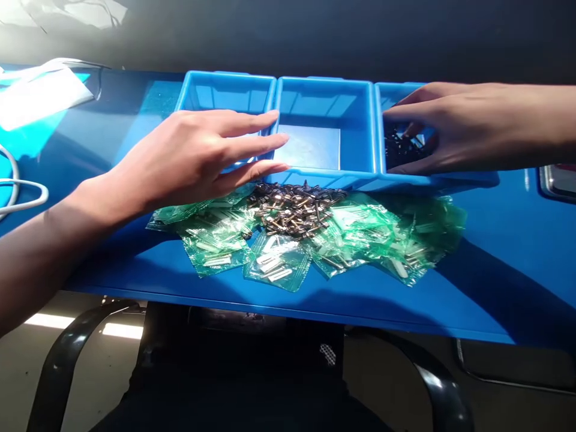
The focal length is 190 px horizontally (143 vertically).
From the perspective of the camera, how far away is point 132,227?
0.16m

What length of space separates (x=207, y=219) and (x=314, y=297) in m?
0.14

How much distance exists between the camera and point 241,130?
13.7cm

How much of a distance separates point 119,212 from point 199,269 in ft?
0.33

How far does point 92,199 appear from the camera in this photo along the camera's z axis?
0.335 feet

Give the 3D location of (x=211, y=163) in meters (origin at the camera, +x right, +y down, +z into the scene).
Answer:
(-0.047, -0.044, 0.110)

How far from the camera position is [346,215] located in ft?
0.70

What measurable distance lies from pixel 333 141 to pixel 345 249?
17.4 centimetres

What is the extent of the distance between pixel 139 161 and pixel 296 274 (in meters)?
0.19

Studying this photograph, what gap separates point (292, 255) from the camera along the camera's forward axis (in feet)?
0.65

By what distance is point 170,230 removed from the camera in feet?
0.56

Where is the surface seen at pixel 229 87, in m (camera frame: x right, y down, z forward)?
(-0.066, -0.194, 0.204)

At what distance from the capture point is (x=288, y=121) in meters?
0.26

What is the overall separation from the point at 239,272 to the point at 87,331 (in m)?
0.28

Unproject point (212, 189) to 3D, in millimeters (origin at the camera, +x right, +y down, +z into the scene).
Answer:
(-58, -27, 138)

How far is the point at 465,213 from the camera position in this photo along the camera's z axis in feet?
0.85

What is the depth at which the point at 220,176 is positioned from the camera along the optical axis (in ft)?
0.45
